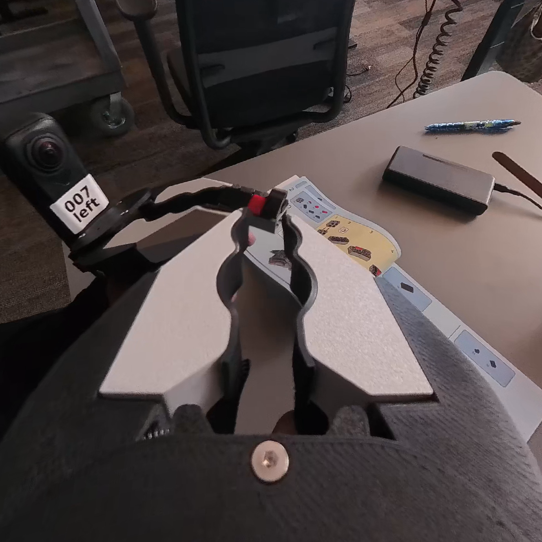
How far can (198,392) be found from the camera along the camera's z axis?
70 millimetres

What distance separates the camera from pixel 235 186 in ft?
0.563

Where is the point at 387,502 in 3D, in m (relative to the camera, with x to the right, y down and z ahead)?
(0.017, 0.034, 0.050)

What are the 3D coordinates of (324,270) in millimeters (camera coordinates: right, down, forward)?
(17, -1, 99)

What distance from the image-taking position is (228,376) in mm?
74

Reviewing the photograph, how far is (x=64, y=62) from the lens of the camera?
1.515 metres

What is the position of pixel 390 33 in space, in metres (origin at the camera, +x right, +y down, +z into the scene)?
(0.857, -1.710, 2.122)

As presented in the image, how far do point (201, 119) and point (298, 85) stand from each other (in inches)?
12.73

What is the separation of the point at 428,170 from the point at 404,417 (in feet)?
1.363

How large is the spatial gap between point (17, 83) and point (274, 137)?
4.407ft

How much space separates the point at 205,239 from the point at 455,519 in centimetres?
9.2

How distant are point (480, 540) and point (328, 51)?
1086mm

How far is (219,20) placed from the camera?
2.260 feet

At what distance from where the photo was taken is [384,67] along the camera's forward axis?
1932 millimetres

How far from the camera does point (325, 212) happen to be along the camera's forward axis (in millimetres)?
398

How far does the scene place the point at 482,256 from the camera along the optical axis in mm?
371

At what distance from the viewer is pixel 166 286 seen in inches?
3.57
